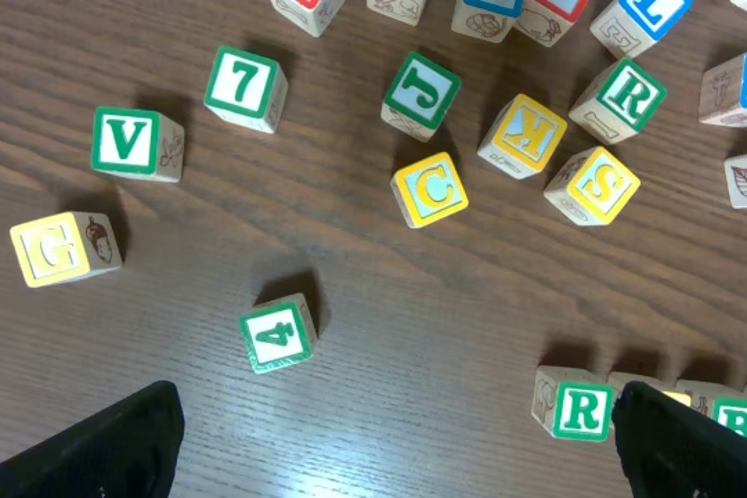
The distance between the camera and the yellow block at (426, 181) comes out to 22.3 centimeters.
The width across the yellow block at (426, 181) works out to 3.1 centimeters.
